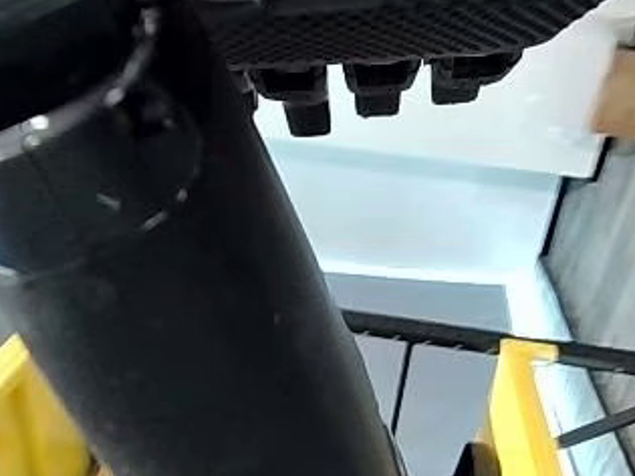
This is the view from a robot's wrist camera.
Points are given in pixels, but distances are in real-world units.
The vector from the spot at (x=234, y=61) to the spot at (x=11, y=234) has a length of 3.8 centimeters.
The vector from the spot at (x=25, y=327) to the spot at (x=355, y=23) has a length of 5.1 centimeters.
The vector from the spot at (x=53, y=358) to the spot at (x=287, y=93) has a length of 8.7 centimeters.
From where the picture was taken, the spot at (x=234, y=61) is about 8.3 centimeters away.
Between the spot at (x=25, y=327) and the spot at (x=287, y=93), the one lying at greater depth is the spot at (x=287, y=93).
